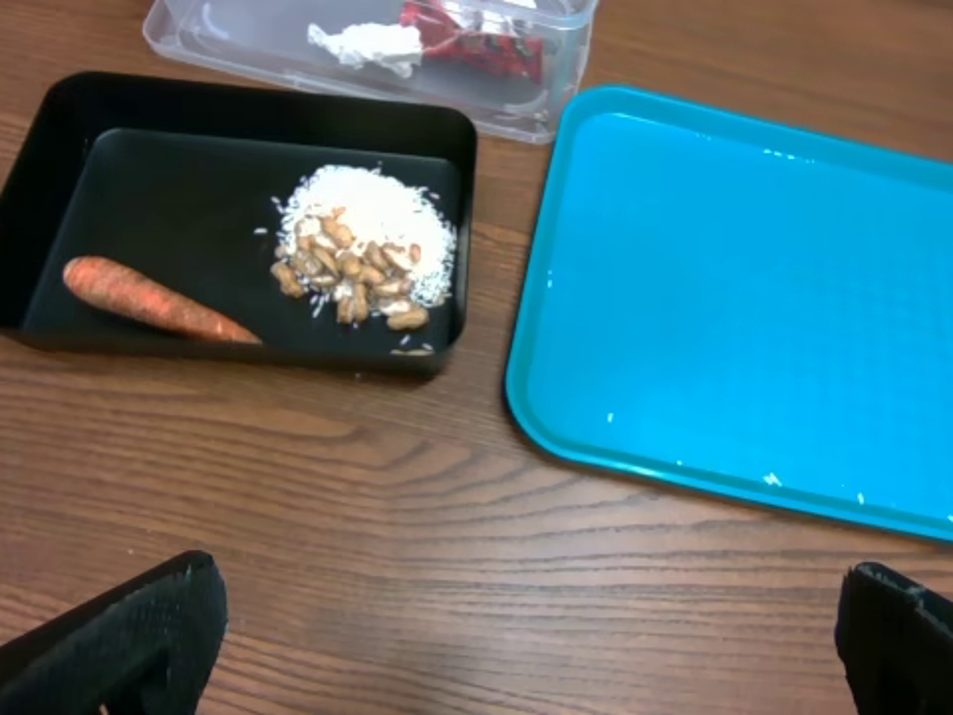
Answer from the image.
Prompt: How big is the sideways gap from the hand to the carrot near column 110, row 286, and which way in cm?
Response: Left 23.0 centimeters

Prompt: How big is the sideways gap from the hand to the large teal tray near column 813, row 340, and which way in cm?
Response: Right 19.2 centimeters

Prompt: Robot self-check: advance 60 centimeters in gripper direction; still short of the carrot? (yes/no)
Response: No

